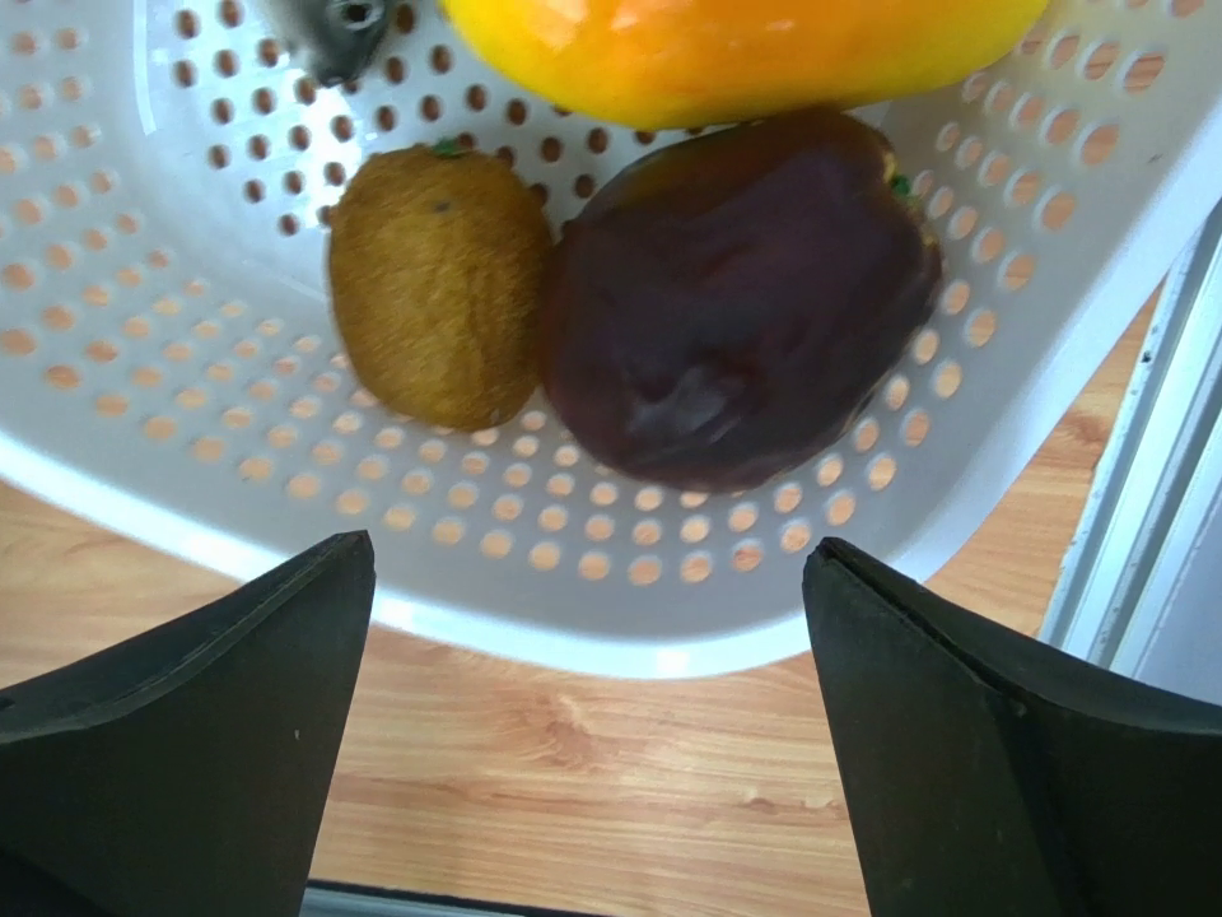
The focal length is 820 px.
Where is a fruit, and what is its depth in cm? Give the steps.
Pixel: (745, 269)
Opposite edges: (549, 394), (916, 217)
Size in pixels = √((916 − 549)² + (394 − 217)²) = 407 px
Actual size ≈ 7.9 cm
Depth = focal length × actual size ÷ size in pixels = 820 × 7.9 ÷ 407 = 15.9 cm
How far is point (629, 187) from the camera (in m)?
0.168
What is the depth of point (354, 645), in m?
0.141
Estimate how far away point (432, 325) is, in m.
0.184
